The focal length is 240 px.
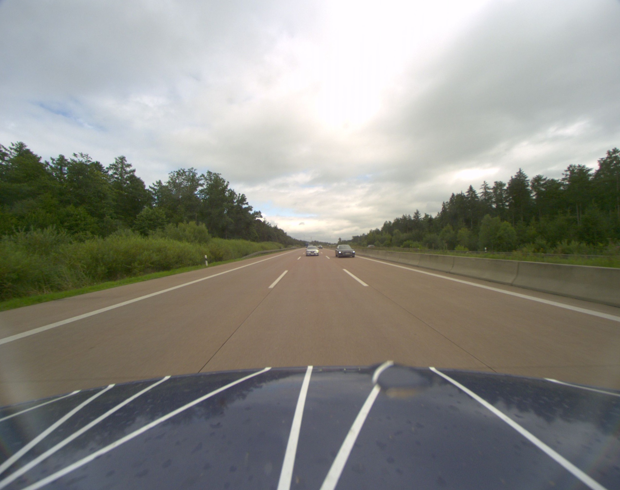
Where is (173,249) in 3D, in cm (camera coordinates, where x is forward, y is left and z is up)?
(2217, 1269, -47)

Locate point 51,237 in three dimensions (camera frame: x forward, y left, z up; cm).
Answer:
(1630, 1769, 52)

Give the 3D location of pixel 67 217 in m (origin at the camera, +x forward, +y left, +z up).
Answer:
(41.40, 42.09, 4.72)

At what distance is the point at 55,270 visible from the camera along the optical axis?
13.3m

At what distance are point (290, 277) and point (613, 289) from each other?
10.5 meters

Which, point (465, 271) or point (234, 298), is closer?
point (234, 298)

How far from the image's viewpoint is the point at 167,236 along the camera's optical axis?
30944 mm

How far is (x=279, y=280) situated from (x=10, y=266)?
10.8 metres

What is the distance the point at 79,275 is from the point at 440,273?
20216 millimetres

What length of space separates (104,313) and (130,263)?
13069 millimetres

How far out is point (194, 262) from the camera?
881 inches

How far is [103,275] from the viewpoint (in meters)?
15.3

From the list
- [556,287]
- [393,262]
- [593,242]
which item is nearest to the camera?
[556,287]

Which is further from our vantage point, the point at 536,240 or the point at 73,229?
the point at 536,240

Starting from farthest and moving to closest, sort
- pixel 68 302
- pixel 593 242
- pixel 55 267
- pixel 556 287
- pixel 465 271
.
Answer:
pixel 593 242
pixel 55 267
pixel 465 271
pixel 68 302
pixel 556 287

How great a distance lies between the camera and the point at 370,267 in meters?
16.2

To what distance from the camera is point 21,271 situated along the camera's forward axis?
9.90 m

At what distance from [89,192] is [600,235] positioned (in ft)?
306

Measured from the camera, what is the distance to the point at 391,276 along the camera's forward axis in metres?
11.4

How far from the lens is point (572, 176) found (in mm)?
70401

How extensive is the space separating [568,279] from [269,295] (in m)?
8.38

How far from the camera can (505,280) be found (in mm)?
8115

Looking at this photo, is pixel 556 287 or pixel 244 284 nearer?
pixel 556 287
